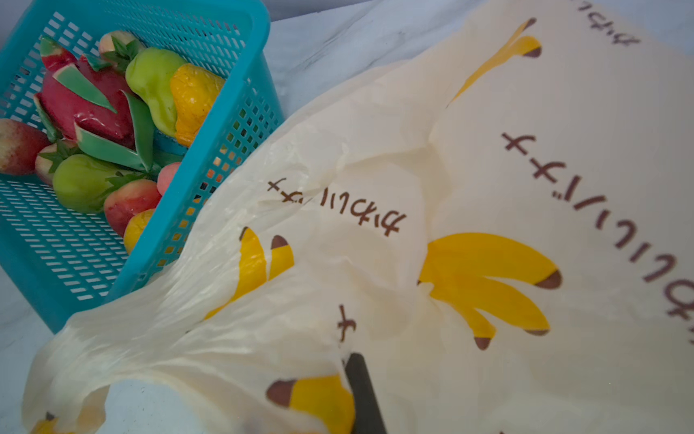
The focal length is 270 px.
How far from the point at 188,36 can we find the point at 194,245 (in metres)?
0.245

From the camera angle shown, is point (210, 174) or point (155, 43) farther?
point (155, 43)

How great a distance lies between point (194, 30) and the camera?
26.0cm

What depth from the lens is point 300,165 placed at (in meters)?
0.136

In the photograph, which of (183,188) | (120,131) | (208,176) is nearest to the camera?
(183,188)

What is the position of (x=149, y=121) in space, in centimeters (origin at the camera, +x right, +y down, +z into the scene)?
(-22.4, -10.2, 30.4)

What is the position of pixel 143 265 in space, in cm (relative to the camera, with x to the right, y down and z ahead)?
(-13.2, 2.9, 17.5)

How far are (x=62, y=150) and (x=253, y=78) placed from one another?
28.3 cm

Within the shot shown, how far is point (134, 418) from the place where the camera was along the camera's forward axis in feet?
0.880

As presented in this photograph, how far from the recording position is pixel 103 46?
31.2 cm

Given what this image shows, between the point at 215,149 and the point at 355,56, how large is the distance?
0.596ft

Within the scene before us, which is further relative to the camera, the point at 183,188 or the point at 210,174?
the point at 210,174

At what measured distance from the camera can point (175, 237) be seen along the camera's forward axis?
196 millimetres

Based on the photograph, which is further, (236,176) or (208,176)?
(208,176)

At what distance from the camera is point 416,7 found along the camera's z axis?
28.3 centimetres

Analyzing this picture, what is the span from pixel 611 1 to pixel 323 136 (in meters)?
0.288

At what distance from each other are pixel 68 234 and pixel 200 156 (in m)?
0.198

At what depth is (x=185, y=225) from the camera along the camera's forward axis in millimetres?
199

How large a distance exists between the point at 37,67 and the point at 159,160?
0.606ft

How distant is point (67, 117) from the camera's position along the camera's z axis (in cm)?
28.0

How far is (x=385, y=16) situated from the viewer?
0.291 metres

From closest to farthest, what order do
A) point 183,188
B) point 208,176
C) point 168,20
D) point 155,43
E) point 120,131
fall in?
point 183,188
point 208,176
point 168,20
point 120,131
point 155,43

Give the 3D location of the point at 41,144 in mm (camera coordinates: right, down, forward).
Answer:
(-361, -80, 315)
